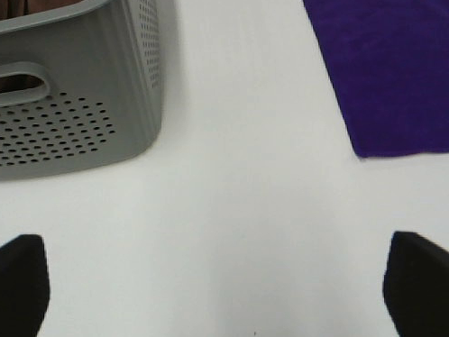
The z-distance from the camera to the grey perforated basket at pixel column 39, row 122 is 34.4 cm.
Relative to my fingers, the grey perforated basket at pixel column 39, row 122 is on my left.
